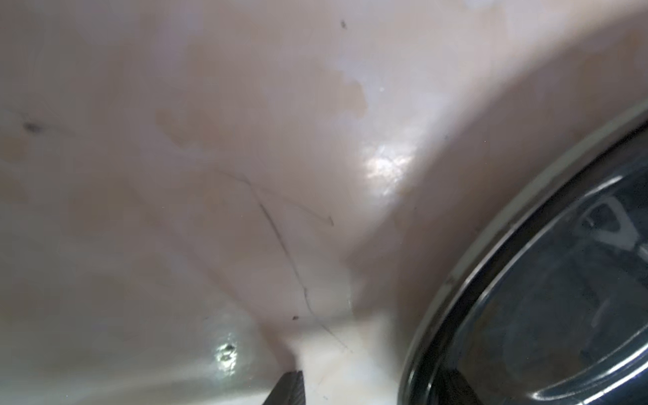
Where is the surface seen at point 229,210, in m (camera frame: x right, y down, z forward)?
(-0.018, 0.002, 0.071)

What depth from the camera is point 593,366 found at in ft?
0.382

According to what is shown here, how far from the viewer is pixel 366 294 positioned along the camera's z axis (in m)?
0.091

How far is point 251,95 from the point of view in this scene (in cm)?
6.1

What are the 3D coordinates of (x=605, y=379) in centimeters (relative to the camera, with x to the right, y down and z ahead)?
(11.3, 6.7, 12.0)

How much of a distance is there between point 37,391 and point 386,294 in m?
0.083

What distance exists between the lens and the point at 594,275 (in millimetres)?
93

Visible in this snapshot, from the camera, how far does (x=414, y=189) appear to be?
77mm

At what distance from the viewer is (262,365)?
0.096 m

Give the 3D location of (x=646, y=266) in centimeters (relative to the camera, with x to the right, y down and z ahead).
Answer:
(10.4, 1.9, 9.5)

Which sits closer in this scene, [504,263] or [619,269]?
[504,263]

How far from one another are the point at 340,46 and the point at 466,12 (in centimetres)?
2.5

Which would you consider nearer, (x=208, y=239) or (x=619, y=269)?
(x=208, y=239)

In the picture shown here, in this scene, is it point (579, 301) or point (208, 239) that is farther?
point (579, 301)

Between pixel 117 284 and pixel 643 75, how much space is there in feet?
0.419

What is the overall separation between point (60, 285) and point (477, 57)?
0.303 ft

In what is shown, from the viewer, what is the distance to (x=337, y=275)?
0.280 feet

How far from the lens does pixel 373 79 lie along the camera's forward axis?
63 millimetres

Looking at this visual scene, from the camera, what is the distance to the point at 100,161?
0.203 feet

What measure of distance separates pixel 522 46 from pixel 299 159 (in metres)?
0.051
